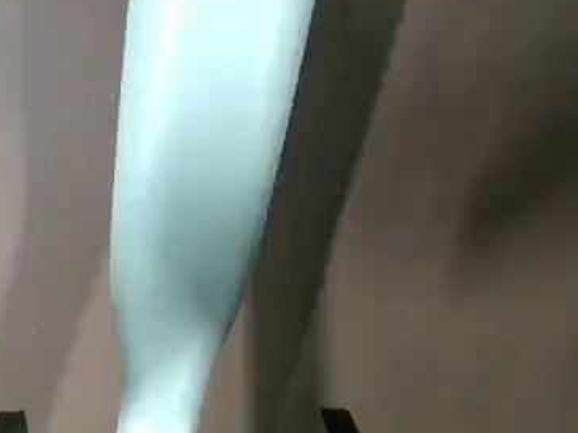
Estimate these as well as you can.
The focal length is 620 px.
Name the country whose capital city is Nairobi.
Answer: Kenya
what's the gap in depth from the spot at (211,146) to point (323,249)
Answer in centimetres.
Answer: 8.2 cm
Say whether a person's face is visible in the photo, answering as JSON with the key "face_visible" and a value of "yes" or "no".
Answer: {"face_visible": "no"}
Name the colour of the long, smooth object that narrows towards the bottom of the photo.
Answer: Pale mint or light teal
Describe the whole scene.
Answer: A blurry close-up shows a long, smooth, pale object in front of a plain brownish surface, with a dark band beside it. Small black tips, probably the gripper's, poke in at the bottom edge.
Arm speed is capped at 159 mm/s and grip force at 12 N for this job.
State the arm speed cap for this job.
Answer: The arm speed is capped at 159 mm/s.
